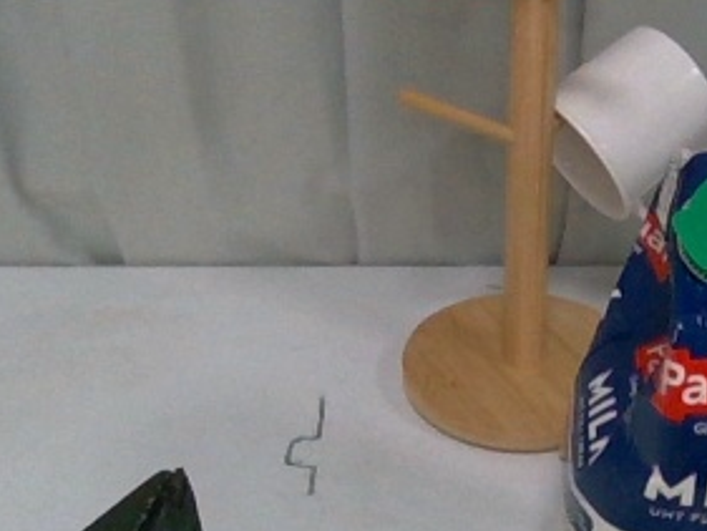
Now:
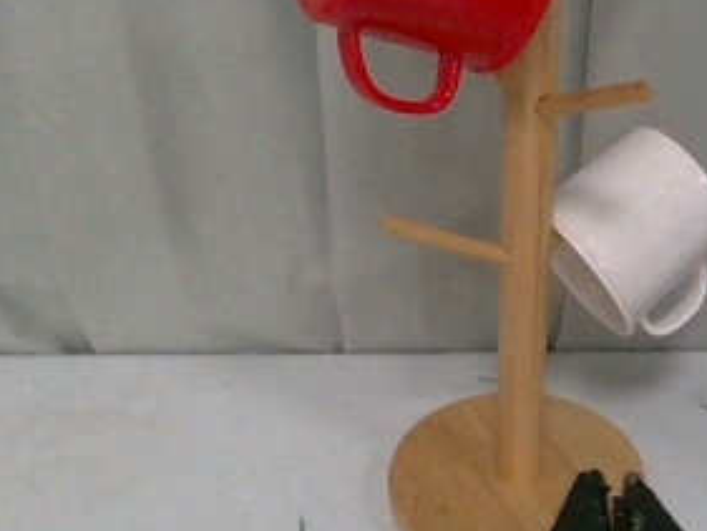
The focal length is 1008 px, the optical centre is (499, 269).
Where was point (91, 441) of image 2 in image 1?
[124, 335]
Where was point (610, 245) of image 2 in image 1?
[609, 127]
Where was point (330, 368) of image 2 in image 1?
[347, 277]
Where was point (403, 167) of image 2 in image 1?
[417, 73]
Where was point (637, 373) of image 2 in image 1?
hidden
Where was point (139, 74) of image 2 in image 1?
out of view
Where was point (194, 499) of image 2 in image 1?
[222, 381]
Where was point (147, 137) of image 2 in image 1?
[181, 43]
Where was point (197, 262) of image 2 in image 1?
[224, 170]
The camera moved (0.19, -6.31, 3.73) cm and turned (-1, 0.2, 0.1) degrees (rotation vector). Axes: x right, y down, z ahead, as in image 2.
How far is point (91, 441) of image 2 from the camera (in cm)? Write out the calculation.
In image 1: (124, 335)
Lens distortion: small
With the camera's turn undone = (124, 335) rotated by (1, -0.2, -0.1) degrees = (120, 318)
Parallax in y = 318 − 441 = -123 px
Pixels from centre = 318 − 269 = 49 px
Depth = (focal length × move down − pixels from centre × move ahead) / parallax = (1008 × (-6.31) − 49 × 3.73) / (-123) = (-6360.48 − 182.77) / (-123) = -6543.25 / (-123) = 53.2 cm
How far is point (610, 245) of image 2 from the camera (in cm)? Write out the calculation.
In image 1: (609, 127)
Lens distortion: small
With the camera's turn undone = (609, 127) rotated by (1, -0.2, -0.1) degrees = (605, 109)
Parallax in y = 109 − 245 = -136 px
Pixels from centre = 109 − 269 = -160 px
Depth = (focal length × move down − pixels from centre × move ahead) / parallax = (1008 × (-6.31) − (-160) × 3.73) / (-136) = (-6360.48 − (-596.8)) / (-136) = -5763.68 / (-136) = 42.4 cm
